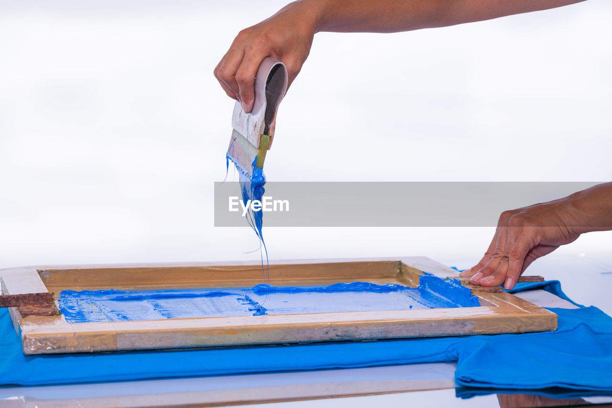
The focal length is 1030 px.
Which is the more faraway one, point 201,271 or point 525,326? Point 201,271
What distance is the paint scraper located at 257,119 from the camera at? A rough figure will do. Approx. 102 cm
Compute the depth of point 291,326 in camera coordinates. A rough figure will do. Approx. 94 cm
In this picture, how far from the camera is point 92,346? A rough figure will do. Approx. 91 cm
Estimate the true distance between the paint scraper located at 257,119 and point 92,346. A rough figure will do. Approx. 28 cm
